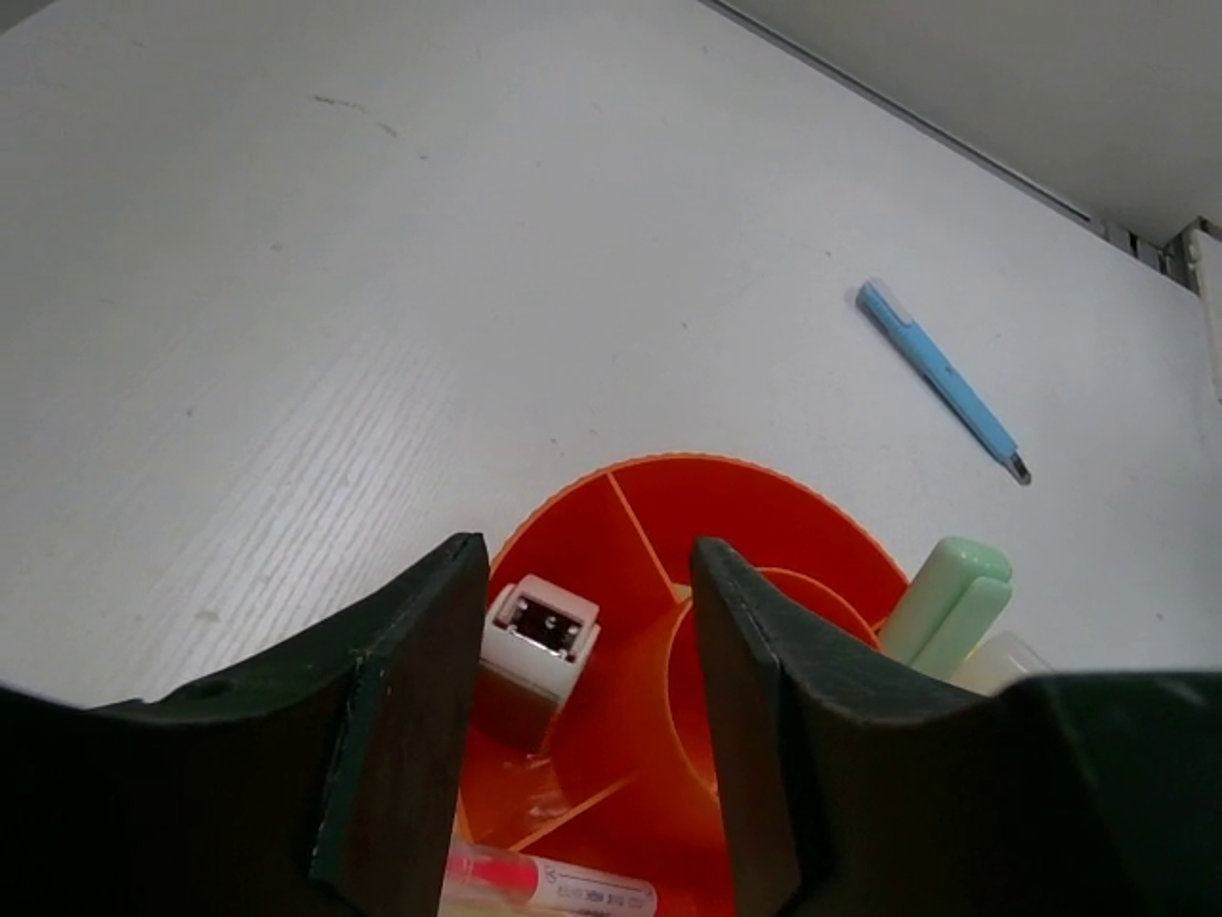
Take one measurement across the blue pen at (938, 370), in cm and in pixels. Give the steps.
Real span ≈ 14.0 cm
Edge pixels: (863, 285), (1030, 474)
Span in the image = √((1030 - 863)² + (474 - 285)²) = 252 px
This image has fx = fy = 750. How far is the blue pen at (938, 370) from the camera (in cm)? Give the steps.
Distance from the camera = focal length · real span / span in the image = 750 · 14.0 / 252 = 41.7 cm
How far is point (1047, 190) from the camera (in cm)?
61.6
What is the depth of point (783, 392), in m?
0.378
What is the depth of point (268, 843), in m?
0.062
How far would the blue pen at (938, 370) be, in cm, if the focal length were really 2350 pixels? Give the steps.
Distance from the camera = focal length · real span / span in the image = 2350 · 14.0 / 252 = 130.6 cm
